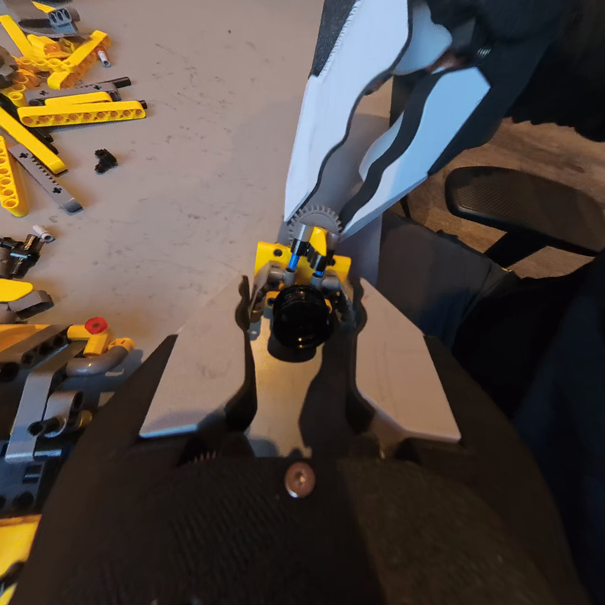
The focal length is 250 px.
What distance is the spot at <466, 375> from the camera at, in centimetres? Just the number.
7.7
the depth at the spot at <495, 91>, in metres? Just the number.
0.115
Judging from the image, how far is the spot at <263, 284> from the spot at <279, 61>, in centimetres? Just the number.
25.1
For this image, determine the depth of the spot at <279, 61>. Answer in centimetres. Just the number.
24.7
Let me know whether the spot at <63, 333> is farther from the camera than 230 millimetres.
no
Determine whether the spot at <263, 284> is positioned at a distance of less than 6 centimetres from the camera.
no
